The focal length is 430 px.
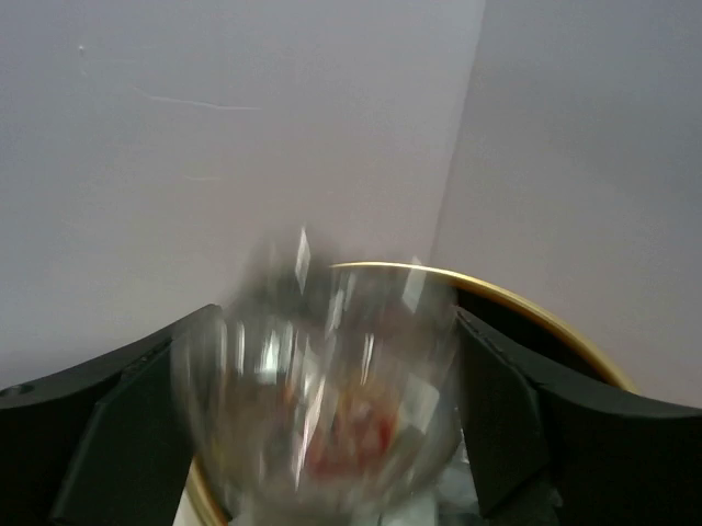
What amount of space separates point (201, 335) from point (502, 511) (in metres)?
0.10

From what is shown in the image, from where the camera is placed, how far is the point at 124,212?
1.529 feet

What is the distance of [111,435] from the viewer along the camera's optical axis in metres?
0.08

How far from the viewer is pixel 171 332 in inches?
4.57

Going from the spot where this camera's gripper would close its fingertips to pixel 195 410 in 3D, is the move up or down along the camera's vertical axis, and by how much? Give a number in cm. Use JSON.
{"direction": "down", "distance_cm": 2.5}

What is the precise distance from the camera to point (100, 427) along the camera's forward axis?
0.08 meters

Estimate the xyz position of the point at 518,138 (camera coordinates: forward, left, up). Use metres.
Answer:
(0.468, -0.183, 0.144)

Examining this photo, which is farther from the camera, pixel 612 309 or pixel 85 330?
pixel 85 330

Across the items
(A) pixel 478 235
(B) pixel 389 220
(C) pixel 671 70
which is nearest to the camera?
(C) pixel 671 70

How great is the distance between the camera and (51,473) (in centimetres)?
6.7

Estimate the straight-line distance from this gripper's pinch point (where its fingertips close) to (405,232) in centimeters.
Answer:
48.3

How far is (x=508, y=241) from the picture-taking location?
500 millimetres

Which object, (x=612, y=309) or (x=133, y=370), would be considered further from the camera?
(x=612, y=309)

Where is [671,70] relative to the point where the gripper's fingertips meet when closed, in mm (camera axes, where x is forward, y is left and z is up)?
(168, -246, 165)

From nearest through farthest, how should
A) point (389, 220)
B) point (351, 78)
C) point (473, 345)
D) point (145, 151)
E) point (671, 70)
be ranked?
point (473, 345) < point (671, 70) < point (145, 151) < point (351, 78) < point (389, 220)

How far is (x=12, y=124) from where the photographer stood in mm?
393

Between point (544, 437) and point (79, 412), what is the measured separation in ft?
0.27

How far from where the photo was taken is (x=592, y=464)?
0.202ft

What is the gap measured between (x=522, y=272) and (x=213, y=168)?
366 millimetres

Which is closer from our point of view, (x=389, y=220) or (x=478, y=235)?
(x=478, y=235)

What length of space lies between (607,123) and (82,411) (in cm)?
42.8

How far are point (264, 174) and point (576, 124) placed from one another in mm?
329

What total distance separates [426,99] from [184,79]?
10.97 inches

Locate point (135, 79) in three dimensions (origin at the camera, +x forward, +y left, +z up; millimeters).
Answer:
(409, 208, 183)

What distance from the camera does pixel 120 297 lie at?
51.3 centimetres

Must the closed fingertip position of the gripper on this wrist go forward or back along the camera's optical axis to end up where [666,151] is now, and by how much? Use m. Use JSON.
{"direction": "forward", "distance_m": 0.177}

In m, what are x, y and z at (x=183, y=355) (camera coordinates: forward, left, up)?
(0.119, 0.046, -0.024)
